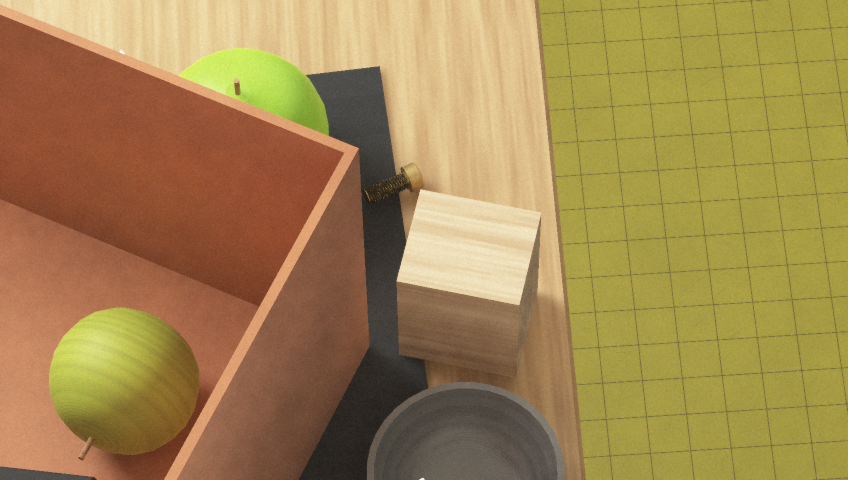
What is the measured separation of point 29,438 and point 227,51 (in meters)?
0.19

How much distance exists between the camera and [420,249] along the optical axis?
132.8 centimetres

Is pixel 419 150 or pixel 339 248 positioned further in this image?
pixel 419 150

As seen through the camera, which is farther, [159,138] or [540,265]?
[540,265]

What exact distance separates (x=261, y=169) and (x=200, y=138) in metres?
0.03

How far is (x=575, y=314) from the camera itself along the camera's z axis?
2376mm

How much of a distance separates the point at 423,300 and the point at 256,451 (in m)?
0.11

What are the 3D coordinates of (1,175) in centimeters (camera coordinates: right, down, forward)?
(-18.4, -2.8, 139.4)

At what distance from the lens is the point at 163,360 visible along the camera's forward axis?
1.31 m

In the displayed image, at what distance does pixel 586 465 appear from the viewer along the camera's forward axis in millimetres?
2317

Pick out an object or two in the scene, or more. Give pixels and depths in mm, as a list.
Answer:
- bolt [395,184]: 1410 mm

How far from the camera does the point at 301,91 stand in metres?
1.38

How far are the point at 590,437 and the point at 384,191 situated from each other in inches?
37.15

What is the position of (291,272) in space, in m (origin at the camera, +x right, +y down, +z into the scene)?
(-0.050, 0.012, 1.209)

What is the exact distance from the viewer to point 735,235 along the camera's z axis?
7.897 feet

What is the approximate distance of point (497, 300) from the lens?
131.6 cm

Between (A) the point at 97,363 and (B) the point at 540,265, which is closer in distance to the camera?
(A) the point at 97,363

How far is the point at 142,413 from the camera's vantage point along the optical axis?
1.31 metres
